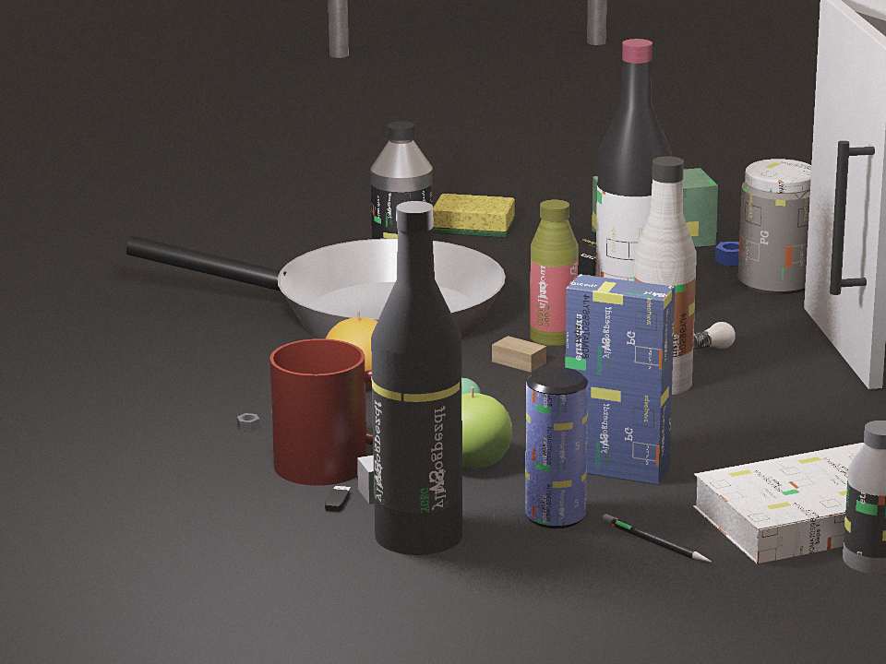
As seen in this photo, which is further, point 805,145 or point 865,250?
point 805,145

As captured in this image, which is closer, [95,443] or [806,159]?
[95,443]

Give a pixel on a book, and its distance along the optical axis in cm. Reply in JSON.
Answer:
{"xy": [780, 503], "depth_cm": 209.2}

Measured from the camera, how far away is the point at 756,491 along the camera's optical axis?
2114 millimetres

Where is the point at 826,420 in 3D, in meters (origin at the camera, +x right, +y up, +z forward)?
(0.366, -0.085, 2.328)

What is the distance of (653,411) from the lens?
85.65 inches

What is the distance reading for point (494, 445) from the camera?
2203 millimetres

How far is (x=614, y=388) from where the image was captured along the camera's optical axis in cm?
218.2

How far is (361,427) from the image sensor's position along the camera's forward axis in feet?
7.25

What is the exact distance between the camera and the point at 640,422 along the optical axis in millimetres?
2184

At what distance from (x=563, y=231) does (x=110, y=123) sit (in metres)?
0.96

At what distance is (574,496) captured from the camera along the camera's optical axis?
211.1cm

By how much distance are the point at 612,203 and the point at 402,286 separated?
529 millimetres

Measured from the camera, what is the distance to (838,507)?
81.99 inches

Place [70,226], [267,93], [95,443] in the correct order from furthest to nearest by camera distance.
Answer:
[267,93] > [70,226] > [95,443]

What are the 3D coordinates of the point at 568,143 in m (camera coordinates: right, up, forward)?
(0.161, 0.243, 3.131)

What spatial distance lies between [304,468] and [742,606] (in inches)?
17.22

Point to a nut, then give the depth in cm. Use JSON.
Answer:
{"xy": [248, 422], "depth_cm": 231.0}

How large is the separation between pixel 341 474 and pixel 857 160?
0.60 m
